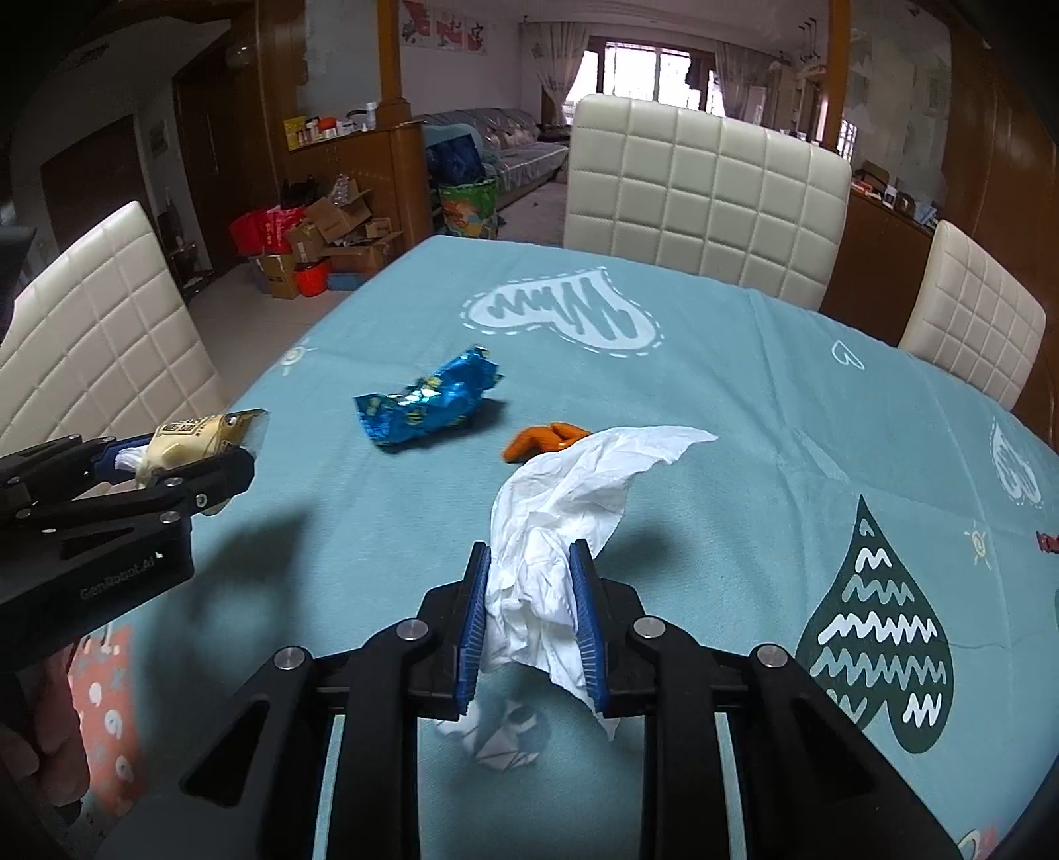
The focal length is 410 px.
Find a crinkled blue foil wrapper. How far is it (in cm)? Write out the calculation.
Position in the image: (439, 401)
Edge pixels: (422, 378), (443, 427)
Size in pixels = √((443 - 422)² + (427 - 378)²) = 53 px
Physical size ≈ 3.0 cm
Distance from the camera = focal length × physical size / size in pixels = 410 × 3.0 / 53 = 23.2 cm
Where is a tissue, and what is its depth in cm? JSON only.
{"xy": [564, 497], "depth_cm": 13.1}
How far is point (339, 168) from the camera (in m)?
1.66
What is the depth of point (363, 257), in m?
1.85
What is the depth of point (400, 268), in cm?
39.8
